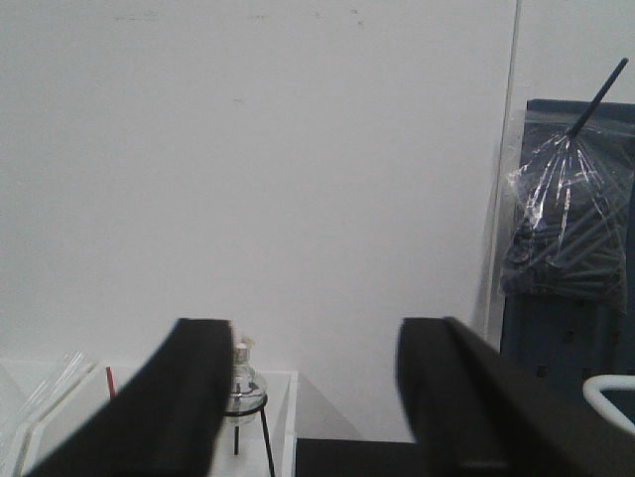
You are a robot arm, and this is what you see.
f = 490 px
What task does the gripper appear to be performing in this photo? Unclear; possibly approaching an object
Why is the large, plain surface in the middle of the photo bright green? The large surface is not green; it is white or pale grey.
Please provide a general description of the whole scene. Two dark, blurred gripper fingers extend into the lower part of the view in front of a large, plain white surface. Between and behind them are a white box-like structure and a small, shiny, rounded object with thin dark legs or rods beneath it. On the right, crinkled clear plastic hangs in front of a dark blue surface, with a white curved tube or bar below it.
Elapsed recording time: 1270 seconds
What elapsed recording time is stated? The stated elapsed recording time is 1270 seconds.
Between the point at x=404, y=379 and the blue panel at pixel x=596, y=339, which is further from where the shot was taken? the blue panel at pixel x=596, y=339
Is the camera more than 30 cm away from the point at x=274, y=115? yes
